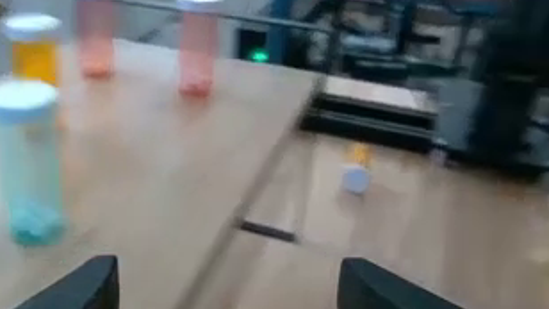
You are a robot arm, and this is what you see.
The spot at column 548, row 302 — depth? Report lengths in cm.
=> 45.7 centimetres.
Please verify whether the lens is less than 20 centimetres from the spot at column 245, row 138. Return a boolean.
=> False
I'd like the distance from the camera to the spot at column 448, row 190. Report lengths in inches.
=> 23.2 inches.
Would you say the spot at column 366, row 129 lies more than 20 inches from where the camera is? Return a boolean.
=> True
